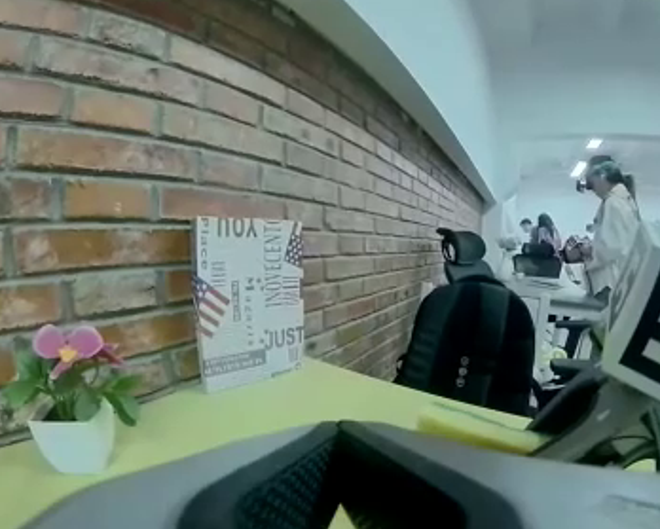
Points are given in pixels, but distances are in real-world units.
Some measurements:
What's the as-the-crow-flies distance from point (338, 277) to point (86, 459)?
0.591 m

What's the as-the-crow-flies distance from point (471, 224) to point (499, 95)?
1.496 m

What's the as-the-crow-flies distance from point (564, 122) to point (272, 91)?
2.974 m

Point (86, 459) vs point (484, 456): how much deeper into the scene is the first?
0.117 m

Tell me which of point (272, 91) and point (338, 277) sits nearer to the lens.
Point (272, 91)

Find the distance between point (471, 224) and the camera.
2.107 m

Camera-to-point (564, 122) range?
2.104 m

